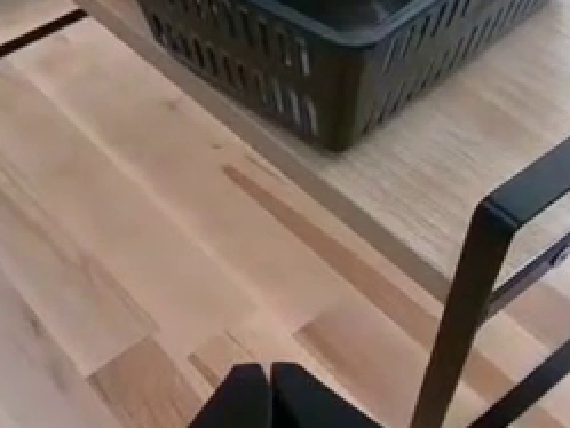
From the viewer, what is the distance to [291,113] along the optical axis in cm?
22.8

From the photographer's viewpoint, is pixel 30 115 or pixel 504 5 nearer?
pixel 504 5

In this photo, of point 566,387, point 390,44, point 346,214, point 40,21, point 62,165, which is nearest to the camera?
point 390,44

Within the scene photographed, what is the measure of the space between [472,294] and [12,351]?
0.25 metres

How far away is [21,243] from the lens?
0.40m

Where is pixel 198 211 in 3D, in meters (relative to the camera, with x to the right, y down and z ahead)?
(-0.050, -0.001, 0.420)

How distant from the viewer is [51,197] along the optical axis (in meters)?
0.43

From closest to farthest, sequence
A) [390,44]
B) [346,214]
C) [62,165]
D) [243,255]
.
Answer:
[390,44] < [346,214] < [243,255] < [62,165]

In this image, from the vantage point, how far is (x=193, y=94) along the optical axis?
0.27 m

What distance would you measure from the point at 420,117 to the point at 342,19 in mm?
61

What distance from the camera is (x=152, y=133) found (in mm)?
464

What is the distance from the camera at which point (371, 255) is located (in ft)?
1.31

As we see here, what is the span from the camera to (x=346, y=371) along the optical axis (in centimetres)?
35.1

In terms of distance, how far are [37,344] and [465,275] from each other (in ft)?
0.79

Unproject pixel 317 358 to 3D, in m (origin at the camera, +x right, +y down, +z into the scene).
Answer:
(0.015, 0.069, 0.355)

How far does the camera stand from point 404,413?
336mm

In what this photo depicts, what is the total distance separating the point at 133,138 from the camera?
1.511 feet

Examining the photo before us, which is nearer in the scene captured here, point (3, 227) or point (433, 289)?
point (433, 289)

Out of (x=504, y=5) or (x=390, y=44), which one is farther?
(x=504, y=5)

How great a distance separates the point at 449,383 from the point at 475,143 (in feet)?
0.24

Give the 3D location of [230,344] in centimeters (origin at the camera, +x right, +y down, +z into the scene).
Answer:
(-2.7, 6.4, 36.0)

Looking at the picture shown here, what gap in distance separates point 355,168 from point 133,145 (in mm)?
259

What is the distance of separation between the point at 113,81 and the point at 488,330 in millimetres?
290
